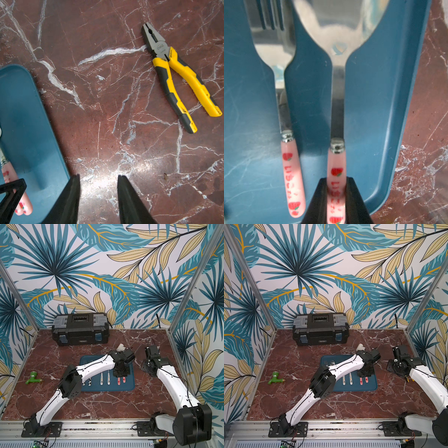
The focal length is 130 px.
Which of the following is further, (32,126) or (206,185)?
(206,185)

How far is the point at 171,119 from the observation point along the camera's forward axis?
0.737 ft

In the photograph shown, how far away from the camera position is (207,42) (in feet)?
0.736

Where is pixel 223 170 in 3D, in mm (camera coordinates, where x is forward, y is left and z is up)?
(230, -180, -90)

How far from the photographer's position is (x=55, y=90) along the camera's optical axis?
8.45 inches

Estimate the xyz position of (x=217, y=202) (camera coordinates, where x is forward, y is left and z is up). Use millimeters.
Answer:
(230, -171, -139)

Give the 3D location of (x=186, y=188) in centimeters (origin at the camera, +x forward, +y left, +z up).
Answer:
(22.8, -12.3, -12.0)

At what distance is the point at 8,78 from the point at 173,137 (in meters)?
0.303

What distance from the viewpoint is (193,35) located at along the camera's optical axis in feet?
0.733

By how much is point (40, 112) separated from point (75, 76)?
0.280 feet

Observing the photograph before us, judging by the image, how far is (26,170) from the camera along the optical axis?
0.683 feet

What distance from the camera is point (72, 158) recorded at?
0.716 ft

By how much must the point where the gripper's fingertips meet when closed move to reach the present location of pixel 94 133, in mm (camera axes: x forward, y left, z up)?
(124, 21, 14)

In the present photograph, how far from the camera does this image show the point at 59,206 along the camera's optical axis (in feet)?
0.209

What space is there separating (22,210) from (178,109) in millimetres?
301

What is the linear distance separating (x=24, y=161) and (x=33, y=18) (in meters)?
0.240

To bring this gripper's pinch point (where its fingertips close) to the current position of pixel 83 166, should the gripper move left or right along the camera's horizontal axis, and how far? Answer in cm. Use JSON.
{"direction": "left", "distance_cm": 4.0}

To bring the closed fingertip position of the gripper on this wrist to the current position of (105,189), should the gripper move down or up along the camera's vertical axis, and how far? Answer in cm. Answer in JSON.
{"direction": "down", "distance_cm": 7.7}

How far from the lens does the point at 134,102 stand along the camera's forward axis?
0.221 m

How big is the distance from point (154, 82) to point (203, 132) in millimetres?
111

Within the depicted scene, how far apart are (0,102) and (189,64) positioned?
33.4 cm

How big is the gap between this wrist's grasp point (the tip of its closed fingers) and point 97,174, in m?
0.137

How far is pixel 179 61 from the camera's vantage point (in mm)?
206
